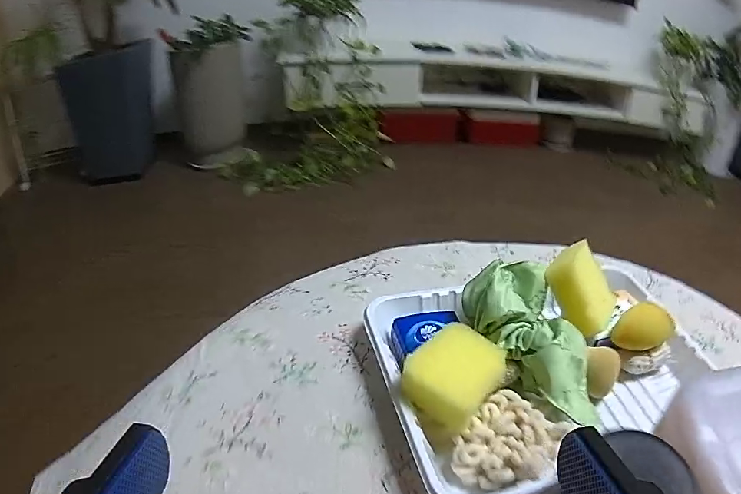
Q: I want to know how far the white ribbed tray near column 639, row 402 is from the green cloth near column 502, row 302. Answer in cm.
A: 15.0 cm
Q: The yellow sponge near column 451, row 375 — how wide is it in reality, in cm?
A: 5.3 cm
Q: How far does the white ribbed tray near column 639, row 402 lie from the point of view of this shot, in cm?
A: 32.8 cm
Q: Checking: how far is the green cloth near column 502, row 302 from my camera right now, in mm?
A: 319 mm
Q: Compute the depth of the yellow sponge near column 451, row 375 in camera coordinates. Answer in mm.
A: 286 mm
